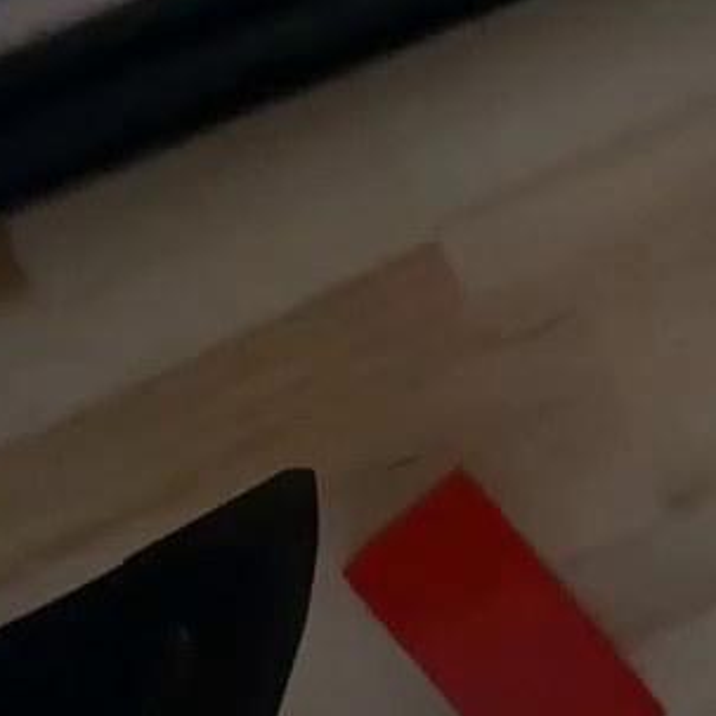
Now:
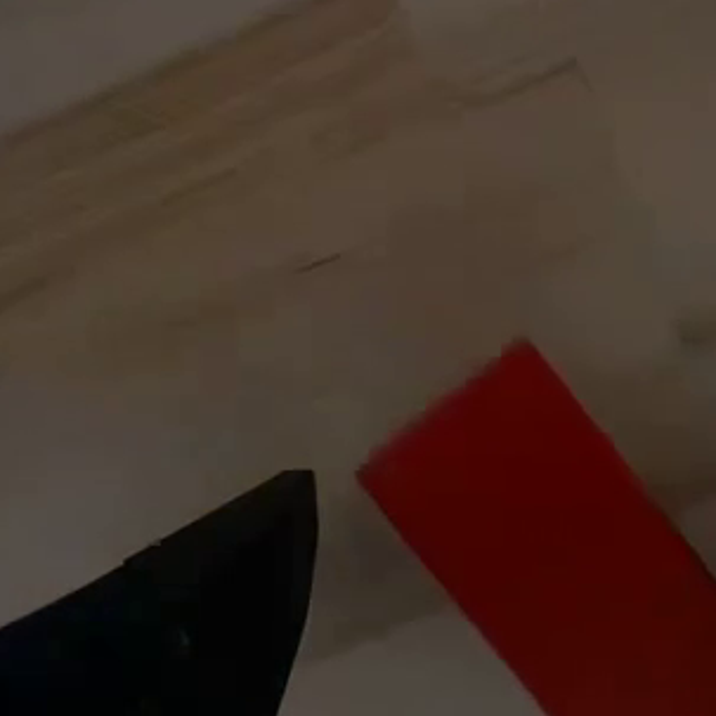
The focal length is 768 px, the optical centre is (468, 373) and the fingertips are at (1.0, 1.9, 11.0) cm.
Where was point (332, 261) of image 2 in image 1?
[409, 461]
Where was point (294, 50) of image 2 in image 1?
[374, 304]
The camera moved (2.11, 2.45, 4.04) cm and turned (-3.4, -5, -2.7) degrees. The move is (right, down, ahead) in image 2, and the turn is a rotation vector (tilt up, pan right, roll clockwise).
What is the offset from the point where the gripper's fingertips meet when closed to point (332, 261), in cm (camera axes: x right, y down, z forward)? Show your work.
Same point in image 1: (409, 461)
Lens distortion: small
Without the rotation = (409, 461) rotated by (3.4, 5, 2.7) degrees = (473, 414)
Parallax in y = 414 − 261 = 153 px
Pixels from centre = 414 − 373 = 41 px
Depth = (focal length × move down − pixels from centre × move ahead) ÷ parallax = (768 × 2.45 − 41 × 4.04) ÷ 153 = (1881.6 − 165.64) ÷ 153 = 1715.96 ÷ 153 = 11.2 cm
Right of the camera = (x − centre x) × depth ÷ focal length = (332 − 468) × 11.2 ÷ 768 = -2.0 cm
Down from the camera = (y − centre y) × depth ÷ focal length = (261 − 373) × 11.2 ÷ 768 = -1.6 cm
Offset = (right, down, depth) − fingertips = (-2.0, -1.6, 11.2) − (1.0, 1.9, 11.0) = (-3.0, -3.5, 0.2) cm
If I closed now, would that point be between the fingertips? no
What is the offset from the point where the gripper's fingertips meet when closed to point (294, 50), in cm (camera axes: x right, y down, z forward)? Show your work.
Same point in image 1: (374, 304)
Lens distortion: small
Without the rotation = (374, 304) rotated by (3.4, 5, 2.7) degrees = (445, 256)
Parallax in y = 256 − 50 = 206 px
Pixels from centre = 256 − 373 = -117 px
Depth = (focal length × move down − pixels from centre × move ahead) ÷ parallax = (768 × 2.45 − (-117) × 4.04) ÷ 206 = (1881.6 − (-472.68)) ÷ 206 = 2354.28 ÷ 206 = 11.4 cm
Right of the camera = (x − centre x) × depth ÷ focal length = (294 − 468) × 11.4 ÷ 768 = -2.6 cm
Down from the camera = (y − centre y) × depth ÷ focal length = (50 − 373) × 11.4 ÷ 768 = -4.8 cm
Offset = (right, down, depth) − fingertips = (-2.6, -4.8, 11.4) − (1.0, 1.9, 11.0) = (-3.6, -6.7, 0.4) cm
If I closed now, would that point be between the fingertips? no
